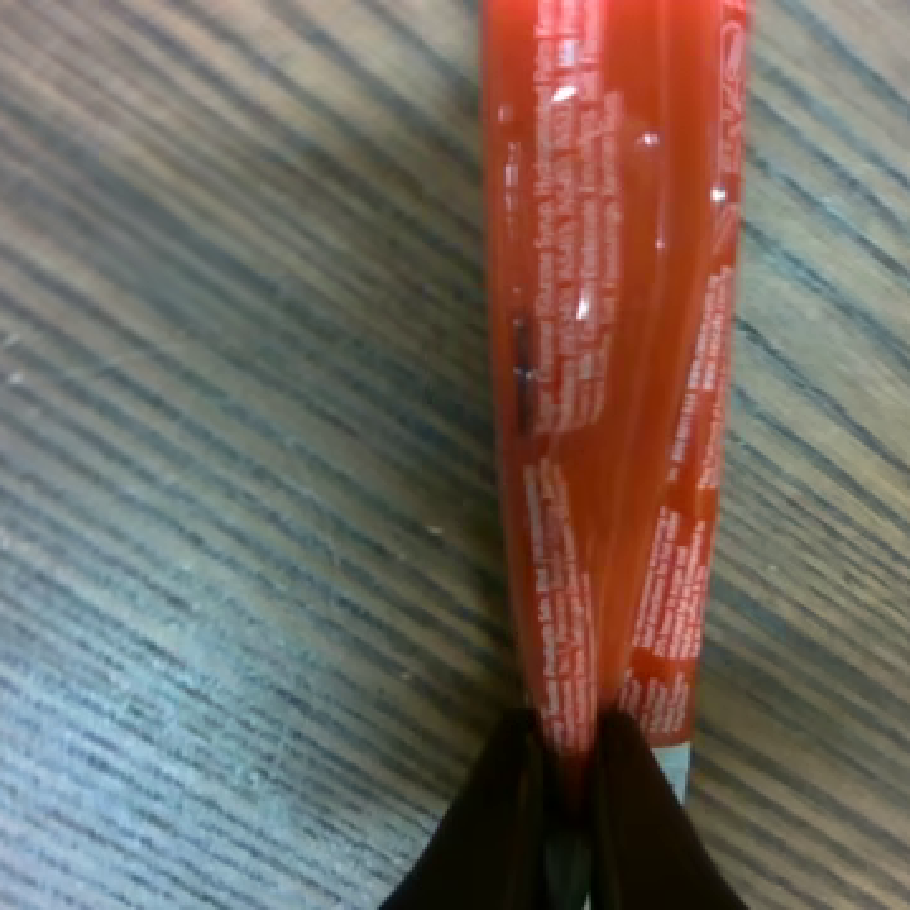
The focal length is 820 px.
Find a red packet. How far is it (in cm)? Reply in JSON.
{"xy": [615, 74], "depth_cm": 8.1}
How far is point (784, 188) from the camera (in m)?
0.091
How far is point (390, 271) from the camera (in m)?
0.089
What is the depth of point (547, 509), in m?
0.086
